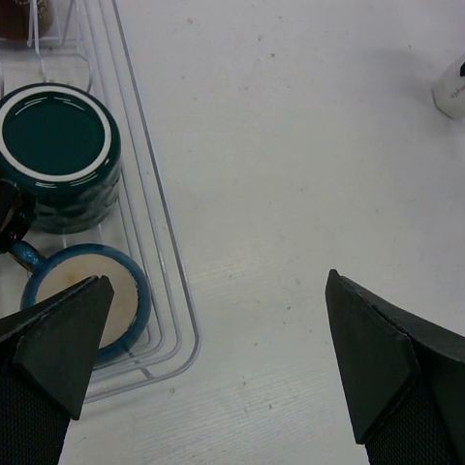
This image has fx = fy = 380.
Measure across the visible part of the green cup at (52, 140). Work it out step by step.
Physical size ≈ 10.8 cm
Endpoints: (48, 231), (56, 84)
Size in the image = √((56 − 48)² + (231 − 84)²) = 147 px
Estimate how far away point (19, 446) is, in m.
0.090
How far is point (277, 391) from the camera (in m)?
0.342
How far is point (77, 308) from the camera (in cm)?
12.4
